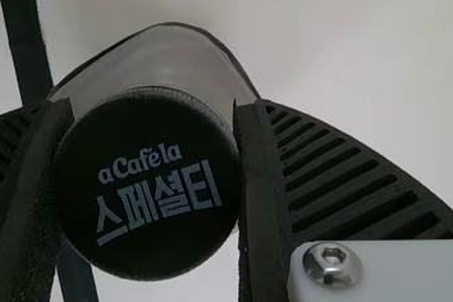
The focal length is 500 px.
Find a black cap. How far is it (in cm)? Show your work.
Position in the image: (145, 172)
Edge pixels: (142, 88), (151, 277)
Size in the image = sqrt((151 - 142)^2 + (277 - 88)^2) = 189 px
Real size: about 3.9 cm
Distance from the camera = focal length * real size / size in the image = 500 * 3.9 / 189 = 10.3 cm
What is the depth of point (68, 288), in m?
0.27
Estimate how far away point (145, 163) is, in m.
0.10
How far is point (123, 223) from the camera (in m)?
0.10
